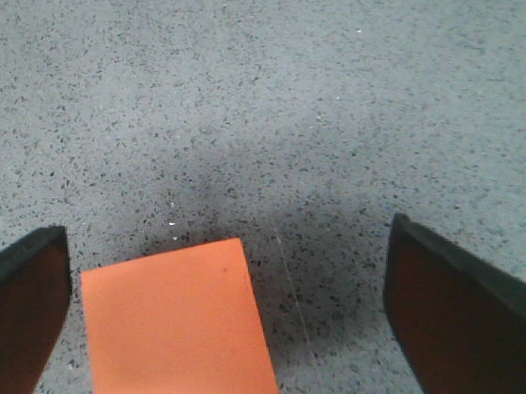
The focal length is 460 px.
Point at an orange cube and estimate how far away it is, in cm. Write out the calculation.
Position in the image: (177, 320)
Edges: (89, 349), (259, 314)
Span in the image = sqrt((259 - 89)^2 + (349 - 314)^2) = 174 px
Real span: about 6.0 cm
Distance = focal length * real span / span in the image = 460 * 6.0 / 174 = 15.9 cm
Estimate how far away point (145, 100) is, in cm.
26.8
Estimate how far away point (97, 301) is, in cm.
16.6
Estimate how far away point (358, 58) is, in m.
0.289
